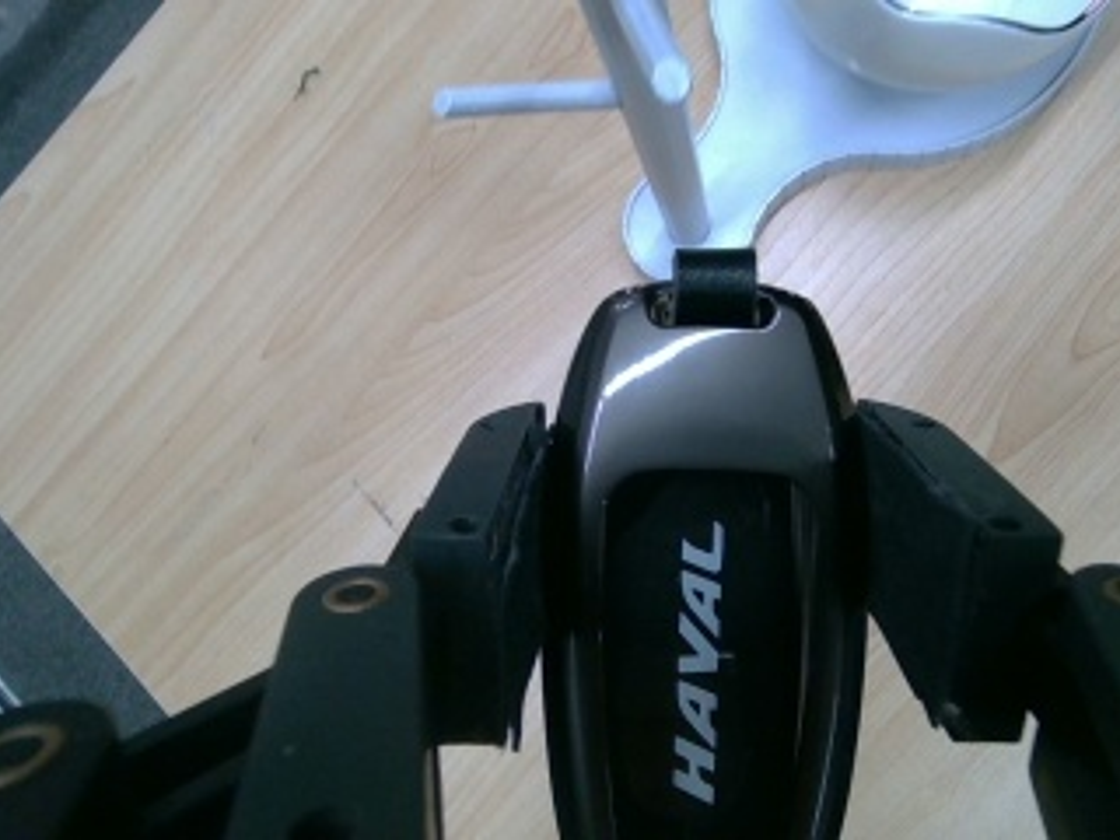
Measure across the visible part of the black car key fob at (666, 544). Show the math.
Physical size ≈ 3.8 cm
Edge pixels: (551, 544), (855, 544)
Size in the image = 855 − 551 = 304 px
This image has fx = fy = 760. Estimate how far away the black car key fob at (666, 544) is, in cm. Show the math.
Distance from the camera = focal length × physical size ÷ size in the image = 760 × 3.8 ÷ 304 = 9.5 cm
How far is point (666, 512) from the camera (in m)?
0.095
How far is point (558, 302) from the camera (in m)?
0.355
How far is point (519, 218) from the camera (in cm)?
36.1
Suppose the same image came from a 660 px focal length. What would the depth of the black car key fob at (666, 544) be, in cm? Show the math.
Distance from the camera = focal length × physical size ÷ size in the image = 660 × 3.8 ÷ 304 = 8.2 cm
